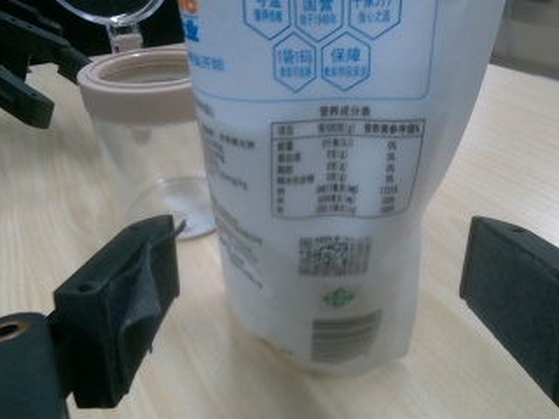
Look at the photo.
Can you tell if the pouch at (x=325, y=175) is more than 2 inches away from the camera? Return JSON. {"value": true}
Give the pixel coordinates of a jar. Return JSON. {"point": [142, 131]}
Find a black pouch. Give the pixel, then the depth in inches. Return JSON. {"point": null, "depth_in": null}
